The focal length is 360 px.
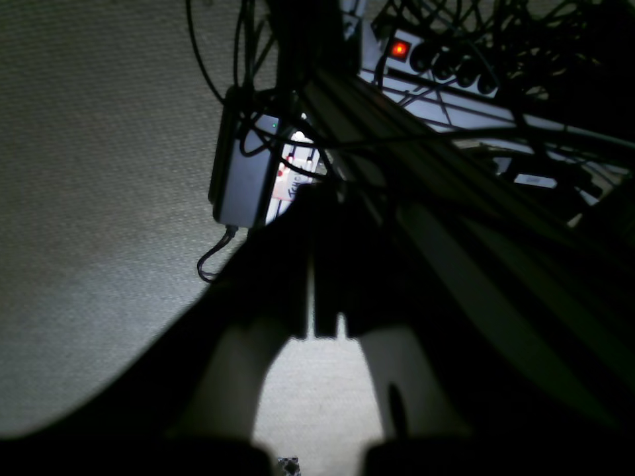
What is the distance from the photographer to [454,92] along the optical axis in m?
0.533

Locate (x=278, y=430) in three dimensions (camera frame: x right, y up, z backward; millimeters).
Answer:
(-116, -571, -1058)

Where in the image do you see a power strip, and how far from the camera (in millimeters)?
(433, 59), 509 millimeters

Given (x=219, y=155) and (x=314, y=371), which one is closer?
(x=219, y=155)

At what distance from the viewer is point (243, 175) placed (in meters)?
0.574

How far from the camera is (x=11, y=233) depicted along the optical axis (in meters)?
0.635

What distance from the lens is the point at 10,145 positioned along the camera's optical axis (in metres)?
0.560

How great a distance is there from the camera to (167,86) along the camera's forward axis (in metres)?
0.551

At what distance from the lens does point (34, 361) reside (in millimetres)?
798

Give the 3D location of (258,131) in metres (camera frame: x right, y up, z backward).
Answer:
(-0.086, 0.158, -0.536)

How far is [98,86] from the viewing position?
1.761 ft

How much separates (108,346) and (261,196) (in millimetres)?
529

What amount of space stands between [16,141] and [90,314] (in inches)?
14.26

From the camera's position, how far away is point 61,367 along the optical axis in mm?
818

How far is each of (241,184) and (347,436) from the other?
925 mm

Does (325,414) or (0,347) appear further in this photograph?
(325,414)

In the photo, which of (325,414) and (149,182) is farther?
(325,414)

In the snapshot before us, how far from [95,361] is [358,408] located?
2.320ft
